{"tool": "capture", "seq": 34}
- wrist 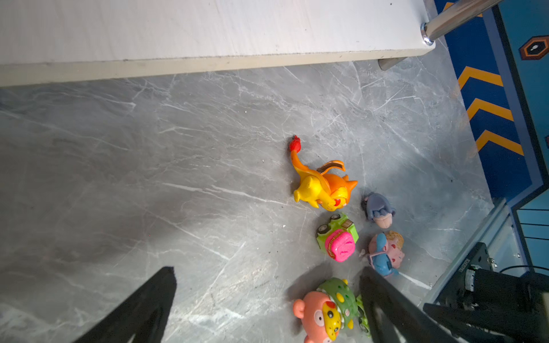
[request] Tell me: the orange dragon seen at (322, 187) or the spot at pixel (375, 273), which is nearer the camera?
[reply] The spot at pixel (375, 273).
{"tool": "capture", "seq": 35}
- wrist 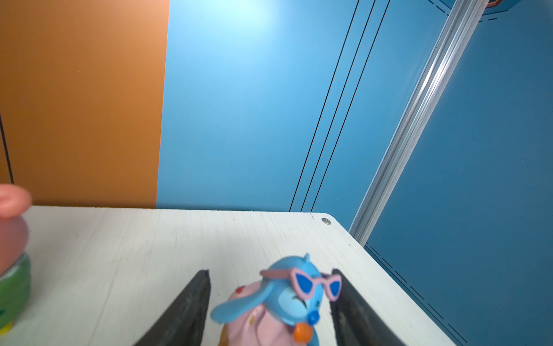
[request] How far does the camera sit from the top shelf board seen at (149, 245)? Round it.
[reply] Roughly 16 cm.
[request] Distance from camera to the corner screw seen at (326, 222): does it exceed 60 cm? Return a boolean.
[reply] False
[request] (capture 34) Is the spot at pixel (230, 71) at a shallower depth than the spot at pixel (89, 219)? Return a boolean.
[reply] False
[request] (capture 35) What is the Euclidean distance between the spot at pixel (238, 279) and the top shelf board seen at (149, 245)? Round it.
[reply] Roughly 8 cm.
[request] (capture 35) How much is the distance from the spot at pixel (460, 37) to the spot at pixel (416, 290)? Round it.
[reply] Roughly 57 cm.
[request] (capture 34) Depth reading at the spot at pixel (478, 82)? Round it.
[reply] Roughly 50 cm.
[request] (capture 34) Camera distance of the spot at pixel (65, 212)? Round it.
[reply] Roughly 13 cm.
